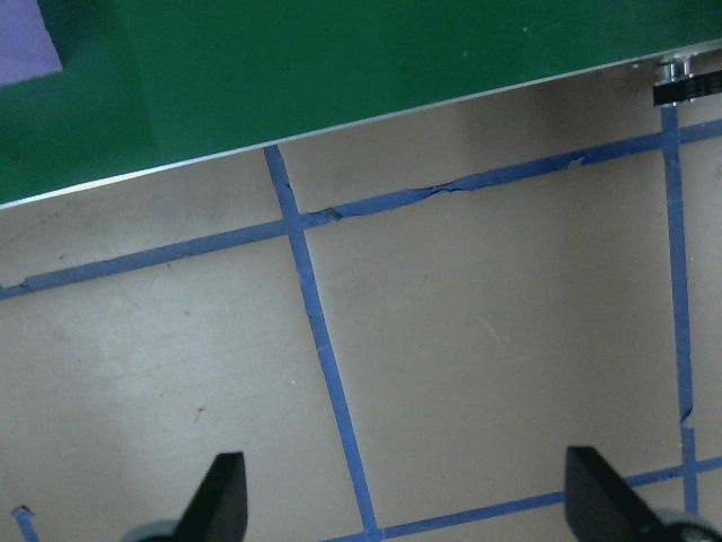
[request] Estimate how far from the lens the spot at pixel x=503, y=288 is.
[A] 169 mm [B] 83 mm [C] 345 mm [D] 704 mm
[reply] [C]
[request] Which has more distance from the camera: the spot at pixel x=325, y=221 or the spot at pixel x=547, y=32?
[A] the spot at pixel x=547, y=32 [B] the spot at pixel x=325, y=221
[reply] [B]
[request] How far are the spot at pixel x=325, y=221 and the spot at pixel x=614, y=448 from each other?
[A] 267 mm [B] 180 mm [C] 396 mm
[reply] [A]
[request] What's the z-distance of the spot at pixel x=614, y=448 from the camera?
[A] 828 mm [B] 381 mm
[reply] [B]
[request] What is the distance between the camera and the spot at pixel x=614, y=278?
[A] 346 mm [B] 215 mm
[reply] [A]
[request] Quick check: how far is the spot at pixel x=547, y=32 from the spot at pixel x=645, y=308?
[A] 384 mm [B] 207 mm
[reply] [B]
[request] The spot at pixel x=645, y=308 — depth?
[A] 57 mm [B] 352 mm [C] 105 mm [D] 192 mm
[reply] [B]
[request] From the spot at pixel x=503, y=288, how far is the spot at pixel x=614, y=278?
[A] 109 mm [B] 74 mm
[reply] [B]
